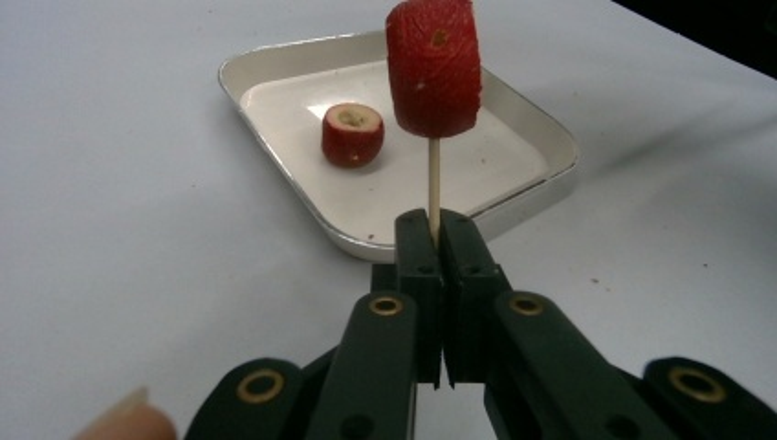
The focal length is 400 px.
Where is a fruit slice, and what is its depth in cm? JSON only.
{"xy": [352, 125], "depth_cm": 18.7}
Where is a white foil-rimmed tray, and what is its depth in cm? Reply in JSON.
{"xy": [510, 160], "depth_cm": 21.7}
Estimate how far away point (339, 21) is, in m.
0.300
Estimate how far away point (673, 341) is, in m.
0.159
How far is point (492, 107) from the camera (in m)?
0.244
